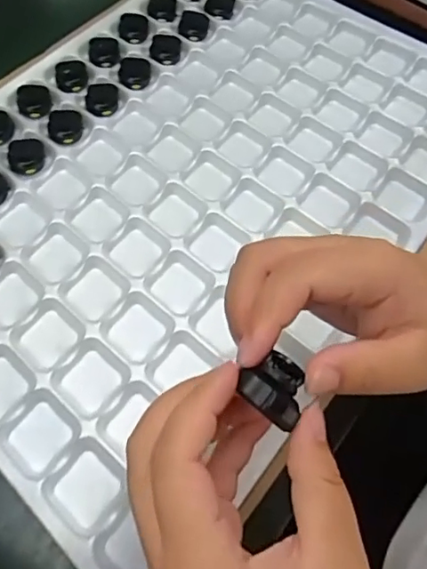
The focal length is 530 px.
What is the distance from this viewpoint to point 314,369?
22.5 centimetres

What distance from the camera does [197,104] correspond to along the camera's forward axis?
1.532ft

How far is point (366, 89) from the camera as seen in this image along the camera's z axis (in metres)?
0.504

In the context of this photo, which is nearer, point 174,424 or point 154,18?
point 174,424

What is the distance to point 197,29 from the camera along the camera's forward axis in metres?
0.496

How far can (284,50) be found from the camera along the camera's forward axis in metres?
0.507

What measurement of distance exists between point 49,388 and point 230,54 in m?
0.354

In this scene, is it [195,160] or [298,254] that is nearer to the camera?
[298,254]

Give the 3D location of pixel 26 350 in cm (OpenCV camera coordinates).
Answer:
(-13.0, 4.4, 37.0)

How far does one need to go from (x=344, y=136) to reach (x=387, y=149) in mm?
47

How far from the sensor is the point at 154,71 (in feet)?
1.565

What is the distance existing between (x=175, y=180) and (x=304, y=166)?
0.110m

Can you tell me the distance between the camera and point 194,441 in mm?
207

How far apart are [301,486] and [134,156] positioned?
29.2 centimetres

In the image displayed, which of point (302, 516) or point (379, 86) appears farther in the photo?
point (379, 86)

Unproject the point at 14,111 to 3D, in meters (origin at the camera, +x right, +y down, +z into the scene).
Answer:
(-0.178, -0.154, 0.440)

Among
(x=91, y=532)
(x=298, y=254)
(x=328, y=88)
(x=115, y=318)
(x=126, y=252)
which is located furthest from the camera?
(x=328, y=88)

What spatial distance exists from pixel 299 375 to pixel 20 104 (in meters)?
0.349

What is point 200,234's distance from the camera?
420 millimetres

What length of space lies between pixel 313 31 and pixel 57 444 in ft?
1.495

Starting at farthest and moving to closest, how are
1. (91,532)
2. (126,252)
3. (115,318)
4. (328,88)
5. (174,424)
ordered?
(328,88), (126,252), (115,318), (91,532), (174,424)

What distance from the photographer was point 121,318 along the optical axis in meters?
0.388

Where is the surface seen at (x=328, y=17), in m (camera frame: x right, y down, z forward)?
(0.121, -0.276, 0.525)
